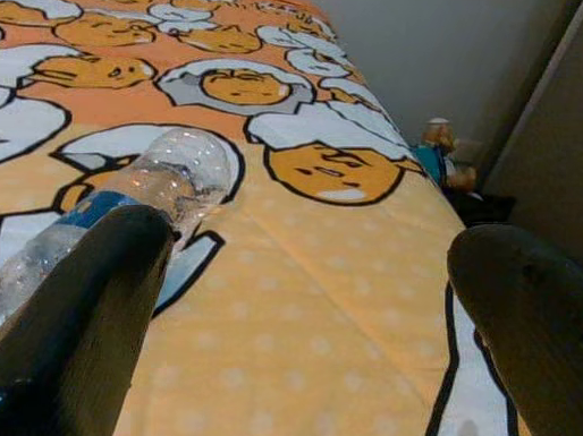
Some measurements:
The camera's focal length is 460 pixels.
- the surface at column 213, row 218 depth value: 32.7 centimeters
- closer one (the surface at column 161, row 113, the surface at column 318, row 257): the surface at column 318, row 257
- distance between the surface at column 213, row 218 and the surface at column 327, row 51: 57.4 centimeters
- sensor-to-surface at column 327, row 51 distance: 80.6 centimeters
